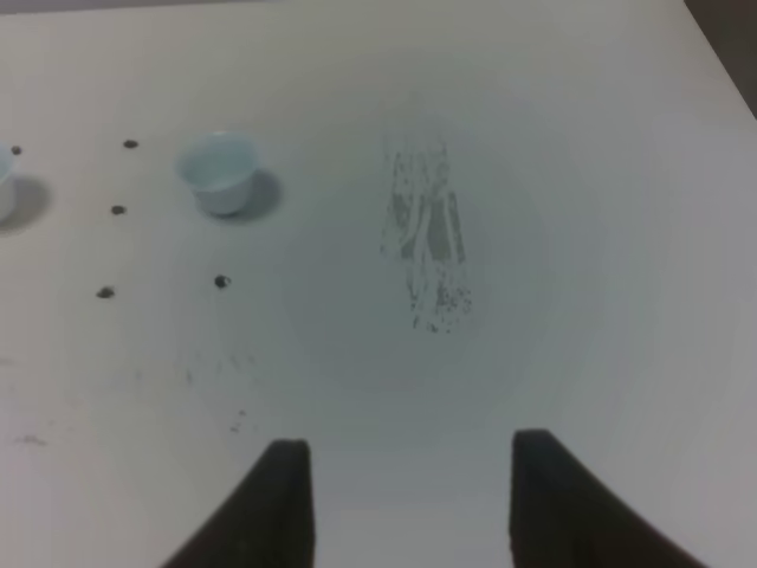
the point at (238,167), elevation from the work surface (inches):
1.2
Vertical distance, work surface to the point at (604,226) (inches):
0.0
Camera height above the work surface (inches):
13.7
